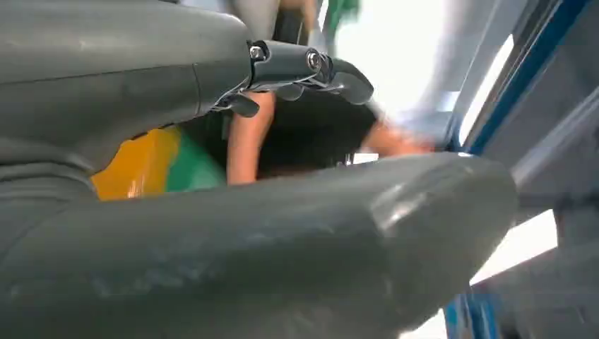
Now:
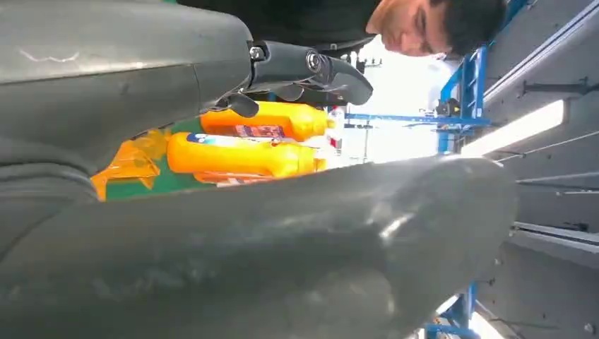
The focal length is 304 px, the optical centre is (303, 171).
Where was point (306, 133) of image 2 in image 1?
hidden
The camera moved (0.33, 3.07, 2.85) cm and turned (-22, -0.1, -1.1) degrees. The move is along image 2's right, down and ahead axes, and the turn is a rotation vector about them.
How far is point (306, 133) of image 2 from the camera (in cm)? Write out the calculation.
Same point in image 1: hidden, so can't triangulate
Depth by eye ≈ 66.1 cm
